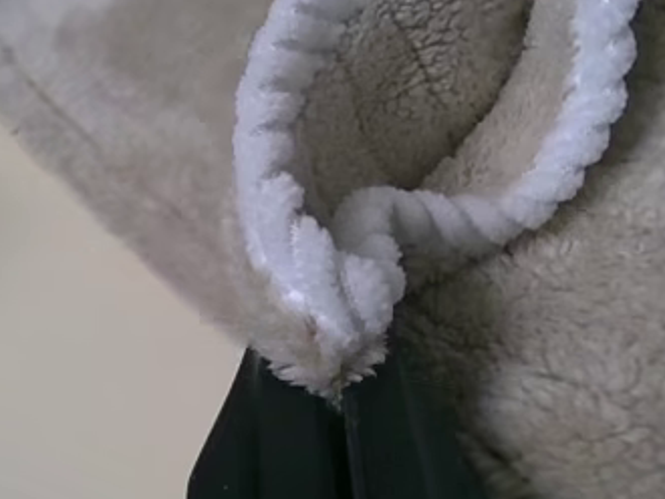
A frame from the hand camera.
Would you say the surface at 264,385 or the surface at 629,51 is farther from the camera? the surface at 629,51
farther from camera: the surface at 17,379 or the surface at 589,97? the surface at 17,379
Kindly provide the distance between the surface at 589,97 and the surface at 629,51. roughly 11 millimeters
How much distance lies between the surface at 613,230 and the surface at 329,172, point to point? roughly 46 millimeters
